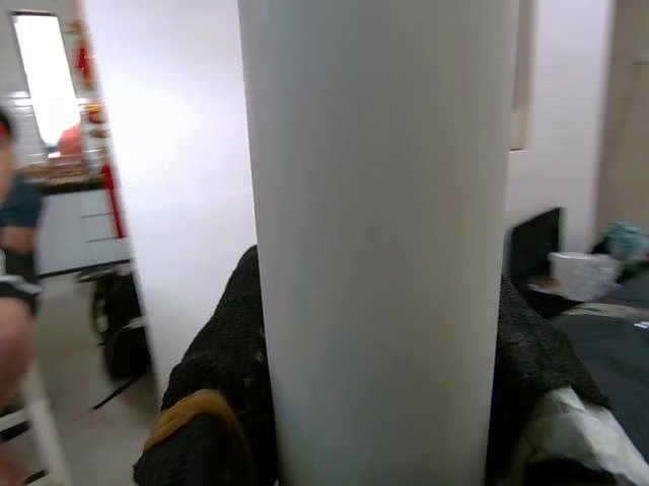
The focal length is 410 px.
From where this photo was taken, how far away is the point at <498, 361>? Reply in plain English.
From the viewpoint of this photo, the point at <498, 361> is 6.4 centimeters away.
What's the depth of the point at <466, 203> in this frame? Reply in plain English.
The point at <466, 203> lies at roughly 5.8 centimeters from the camera.
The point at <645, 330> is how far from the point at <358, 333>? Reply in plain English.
Straight-line distance, the point at <358, 333> to the point at <645, 330>: 54.7 centimeters.
